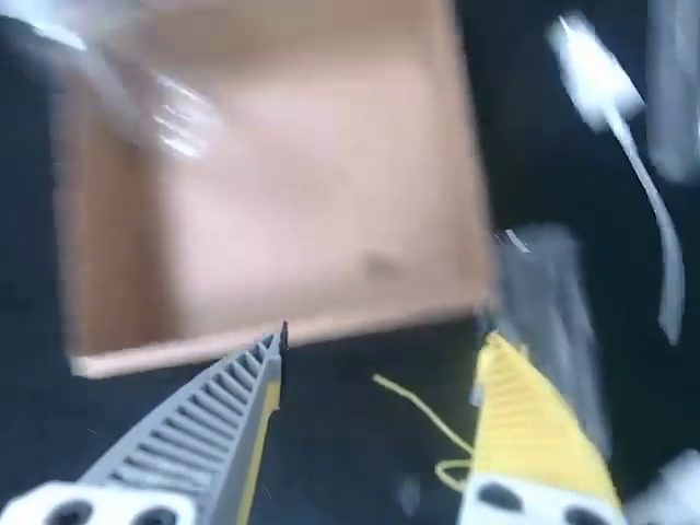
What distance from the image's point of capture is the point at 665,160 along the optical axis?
0.224 metres

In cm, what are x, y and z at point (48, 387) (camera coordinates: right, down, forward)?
(-14.6, 6.7, 25.3)

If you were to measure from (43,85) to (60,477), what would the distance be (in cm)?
20.4

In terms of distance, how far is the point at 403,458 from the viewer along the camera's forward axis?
0.751ft

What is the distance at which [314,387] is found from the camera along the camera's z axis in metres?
0.235

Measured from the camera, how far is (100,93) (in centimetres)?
23.9

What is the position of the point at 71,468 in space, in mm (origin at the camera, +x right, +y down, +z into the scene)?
(-132, 106, 248)

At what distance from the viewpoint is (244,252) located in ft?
0.813

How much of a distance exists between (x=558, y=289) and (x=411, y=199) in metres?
0.078

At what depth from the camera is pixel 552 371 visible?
0.224 metres

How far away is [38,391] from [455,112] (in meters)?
0.243

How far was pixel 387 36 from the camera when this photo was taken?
0.250 metres

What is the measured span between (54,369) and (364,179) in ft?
0.603

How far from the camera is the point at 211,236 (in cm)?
25.0

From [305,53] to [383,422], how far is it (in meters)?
0.187

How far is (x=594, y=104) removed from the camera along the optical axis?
0.230m

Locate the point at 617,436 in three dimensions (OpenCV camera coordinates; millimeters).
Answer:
(123, 79, 219)

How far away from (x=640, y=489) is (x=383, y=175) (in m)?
0.181
